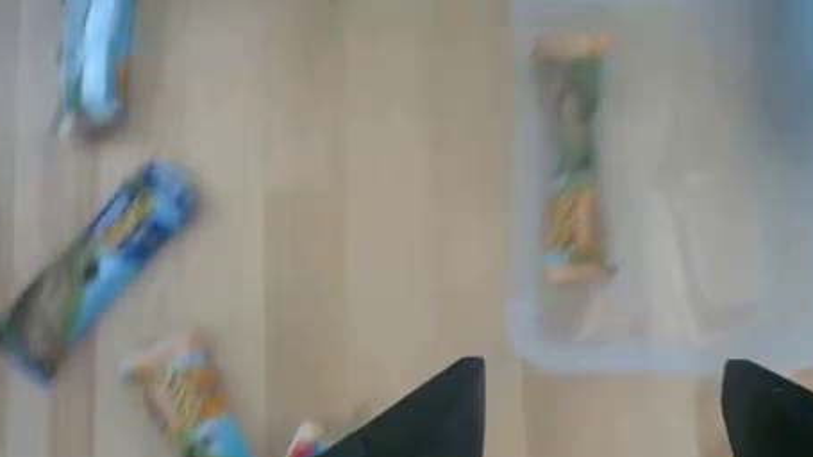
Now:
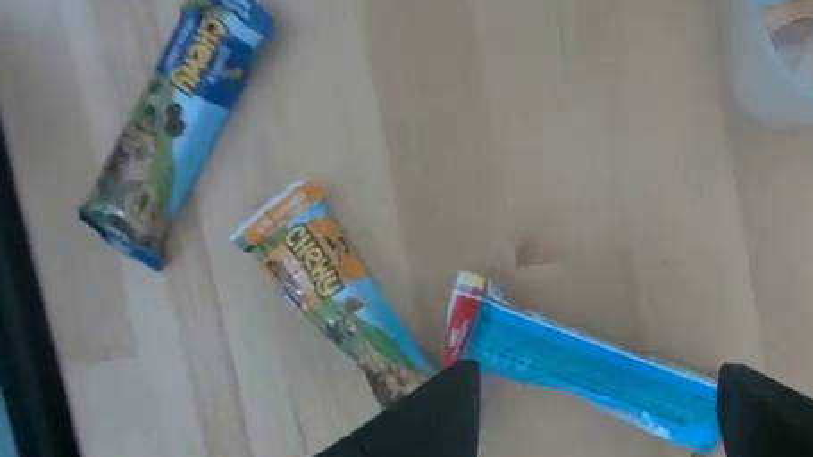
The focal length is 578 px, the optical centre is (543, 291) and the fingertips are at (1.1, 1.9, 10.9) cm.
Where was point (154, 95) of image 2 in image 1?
[79, 249]
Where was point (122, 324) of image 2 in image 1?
out of view
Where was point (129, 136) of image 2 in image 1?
[48, 277]
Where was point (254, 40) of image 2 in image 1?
[176, 217]
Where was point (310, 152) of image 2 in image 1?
[202, 307]
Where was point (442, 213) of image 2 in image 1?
[301, 371]
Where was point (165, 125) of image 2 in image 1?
[82, 274]
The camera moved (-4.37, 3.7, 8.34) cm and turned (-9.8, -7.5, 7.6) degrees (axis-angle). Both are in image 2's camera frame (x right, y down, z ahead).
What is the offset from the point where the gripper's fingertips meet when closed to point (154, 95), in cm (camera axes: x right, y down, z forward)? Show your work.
Match in image 1: (79, 249)
Lens distortion: small
Without the rotation = (79, 249) rotated by (9.8, 7.5, -7.6) degrees = (178, 209)
Disparity in y = 209 - 95 = 114 px
Pixels from centre = 209 - 291 = -82 px
Depth = (focal length * move down - pixels from centre * move ahead) / disparity = (578 * 3.7 - (-82) * 8.34) / 114 = (2138.6 - (-683.88)) / 114 = 2822.48 / 114 = 24.8 cm
Right of the camera ~ -16.9 cm
Down from the camera ~ -8.5 cm
Offset = (right, down, depth) - fingertips = (-16.9, -8.5, 24.8) - (1.1, 1.9, 10.9) = (-18.0, -10.4, 13.9) cm
Between the fingers? no
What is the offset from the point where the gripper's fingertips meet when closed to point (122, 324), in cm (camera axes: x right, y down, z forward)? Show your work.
Match in image 1: out of view, so can't triangulate
Depth by eye ~ 27.5 cm
Right of the camera ~ -20.3 cm
Down from the camera ~ 1.5 cm
Offset = (right, down, depth) - fingertips = (-20.3, 1.5, 27.5) - (1.1, 1.9, 10.9) = (-21.4, -0.4, 16.6) cm
Between the fingers? no
